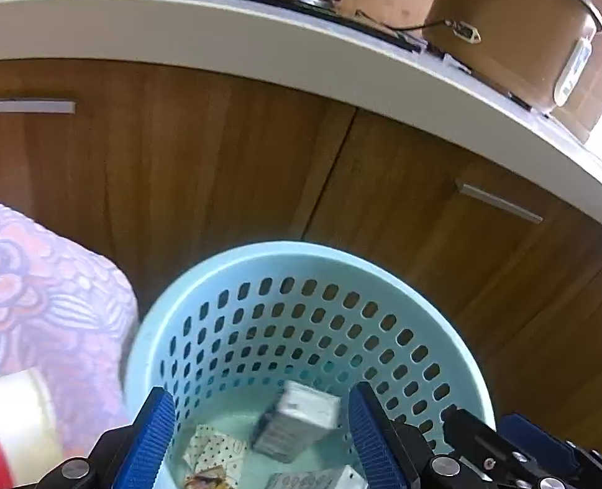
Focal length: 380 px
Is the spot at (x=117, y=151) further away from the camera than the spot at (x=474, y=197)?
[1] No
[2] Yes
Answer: [1] No
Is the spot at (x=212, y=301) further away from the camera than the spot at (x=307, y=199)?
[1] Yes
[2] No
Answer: [2] No
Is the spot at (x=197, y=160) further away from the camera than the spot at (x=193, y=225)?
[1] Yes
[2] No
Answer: [2] No
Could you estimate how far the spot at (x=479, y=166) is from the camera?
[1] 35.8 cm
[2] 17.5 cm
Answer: [1] 35.8 cm
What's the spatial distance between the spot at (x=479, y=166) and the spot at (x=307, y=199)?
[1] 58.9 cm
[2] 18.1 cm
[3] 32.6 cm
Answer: [2] 18.1 cm
